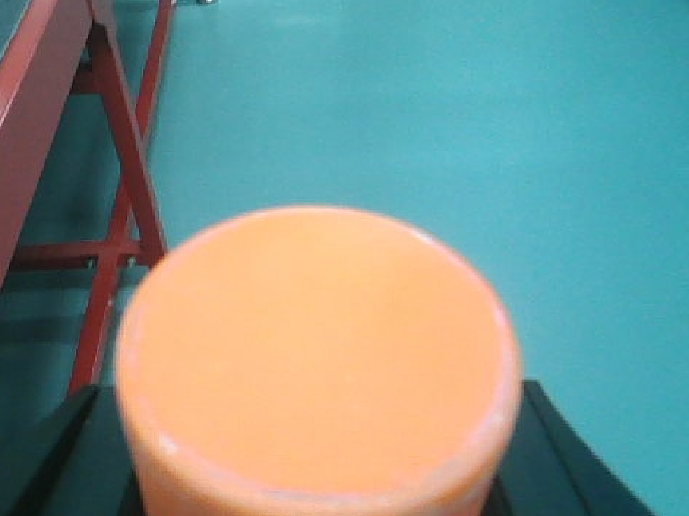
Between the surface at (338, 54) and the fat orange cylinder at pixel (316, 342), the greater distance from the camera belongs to the surface at (338, 54).
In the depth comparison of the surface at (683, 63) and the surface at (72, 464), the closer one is the surface at (72, 464).
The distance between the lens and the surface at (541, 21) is two hundred twenty-five centimetres.
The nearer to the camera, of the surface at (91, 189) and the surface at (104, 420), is the surface at (104, 420).
